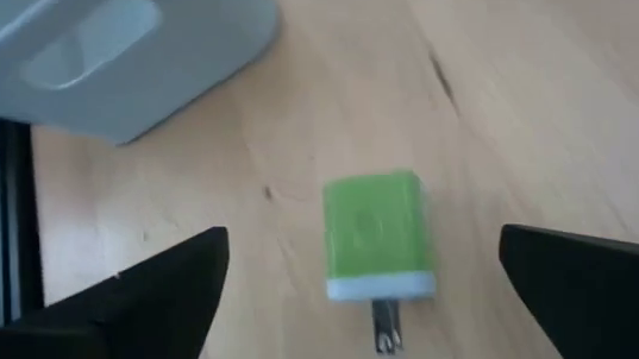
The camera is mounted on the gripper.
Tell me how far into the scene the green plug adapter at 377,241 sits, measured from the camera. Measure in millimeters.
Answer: It's about 114 millimetres away.
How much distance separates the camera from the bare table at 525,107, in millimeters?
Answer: The camera is 139 millimetres from the bare table at 525,107.
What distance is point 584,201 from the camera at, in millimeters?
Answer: Close to 124 millimetres.
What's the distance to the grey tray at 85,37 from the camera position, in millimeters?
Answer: About 248 millimetres from the camera.
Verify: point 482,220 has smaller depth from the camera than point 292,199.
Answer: yes
